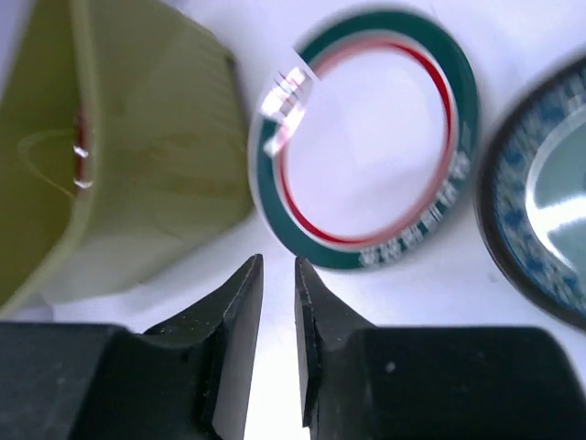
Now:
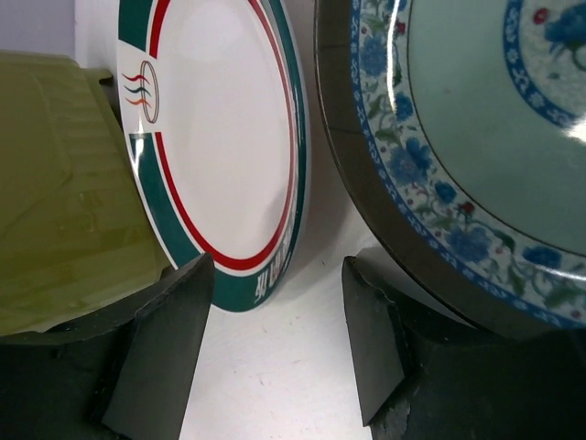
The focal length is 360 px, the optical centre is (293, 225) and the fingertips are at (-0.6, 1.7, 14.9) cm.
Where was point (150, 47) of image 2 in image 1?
[319, 69]
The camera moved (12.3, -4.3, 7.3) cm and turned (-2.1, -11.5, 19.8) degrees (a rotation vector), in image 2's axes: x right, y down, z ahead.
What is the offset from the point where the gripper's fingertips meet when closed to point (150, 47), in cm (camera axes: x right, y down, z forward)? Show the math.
Same point in image 1: (319, 69)
Lens distortion: small
Corrected for the turn = (319, 69) rotated by (2.1, 11.5, -19.8) degrees = (333, 38)
Disparity in x = 333 − 150 = 183 px
Pixels from centre = 333 − 293 = 40 px
Depth = (focal length × move right − pixels from centre × move ahead) / disparity = (360 × 12.3 − 40 × 7.3) / 183 = (4428 − 292) / 183 = 4136 / 183 = 22.6 cm
Right of the camera ≈ -9.1 cm
Down from the camera ≈ -11.3 cm
From the fingertips = (right, down, depth) − fingertips = (-9.1, -11.3, 22.6) − (-0.6, 1.7, 14.9) = (-8.5, -13.0, 7.7) cm
Between the fingers? no
